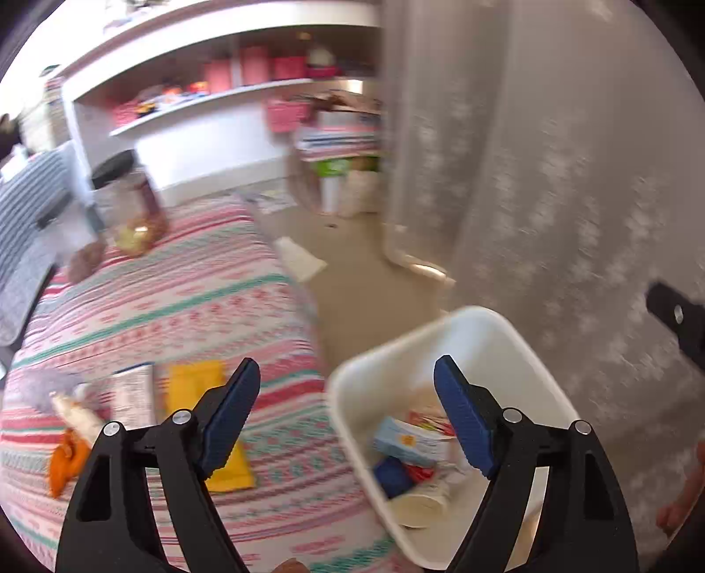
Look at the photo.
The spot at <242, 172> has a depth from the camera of 101.6 centimeters.
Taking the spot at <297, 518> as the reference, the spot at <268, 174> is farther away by 90.8 centimeters.
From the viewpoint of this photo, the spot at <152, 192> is 33.3 centimeters away.
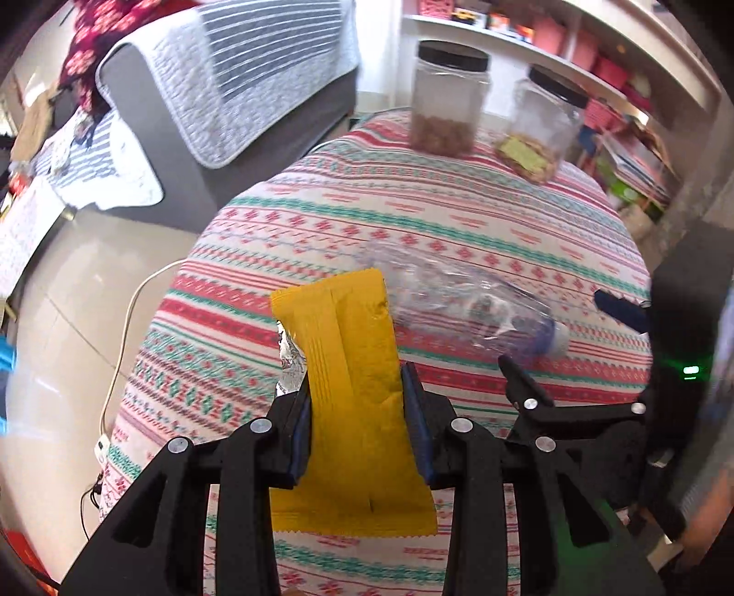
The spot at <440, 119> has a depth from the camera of 29.3 centimeters.
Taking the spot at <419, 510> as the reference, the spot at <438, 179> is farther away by 22.3 centimeters.
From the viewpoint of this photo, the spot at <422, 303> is 22.9 centimeters away.
